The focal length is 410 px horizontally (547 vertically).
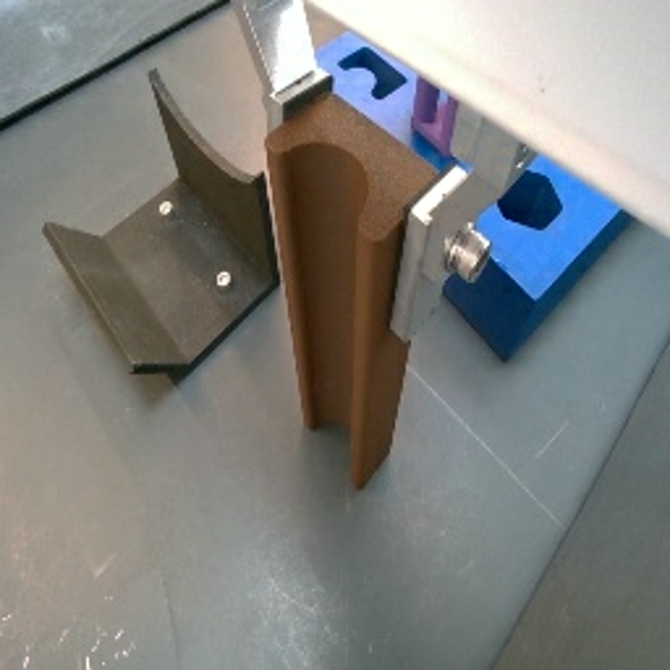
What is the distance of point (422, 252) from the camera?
108mm

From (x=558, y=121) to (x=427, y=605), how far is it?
190mm

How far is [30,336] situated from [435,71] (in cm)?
30.5

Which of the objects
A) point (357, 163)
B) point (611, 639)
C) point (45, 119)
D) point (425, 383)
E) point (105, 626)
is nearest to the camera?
point (357, 163)

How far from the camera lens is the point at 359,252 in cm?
11.1

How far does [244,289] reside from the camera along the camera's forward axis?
0.28 meters

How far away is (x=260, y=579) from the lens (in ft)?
0.70

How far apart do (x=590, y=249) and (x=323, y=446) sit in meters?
0.19

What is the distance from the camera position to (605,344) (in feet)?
0.87

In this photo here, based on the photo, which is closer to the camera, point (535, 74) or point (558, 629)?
point (535, 74)

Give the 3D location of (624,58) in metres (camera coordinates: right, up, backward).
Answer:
(0.041, 0.029, -0.056)

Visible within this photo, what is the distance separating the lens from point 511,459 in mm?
236

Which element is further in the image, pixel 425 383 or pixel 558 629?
pixel 425 383

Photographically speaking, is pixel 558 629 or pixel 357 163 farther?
pixel 558 629

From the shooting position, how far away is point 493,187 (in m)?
0.10

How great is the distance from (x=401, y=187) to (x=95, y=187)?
321 mm

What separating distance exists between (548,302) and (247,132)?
0.879ft

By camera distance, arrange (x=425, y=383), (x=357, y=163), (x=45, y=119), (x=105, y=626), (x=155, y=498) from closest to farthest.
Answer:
(x=357, y=163), (x=105, y=626), (x=155, y=498), (x=425, y=383), (x=45, y=119)

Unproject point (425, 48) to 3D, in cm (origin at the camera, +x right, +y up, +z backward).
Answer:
(1.9, 4.2, -7.8)

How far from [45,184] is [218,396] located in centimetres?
23.0

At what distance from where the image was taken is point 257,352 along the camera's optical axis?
0.887ft

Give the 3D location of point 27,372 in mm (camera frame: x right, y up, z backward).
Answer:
(-198, -17, -268)

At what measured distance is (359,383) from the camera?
152mm
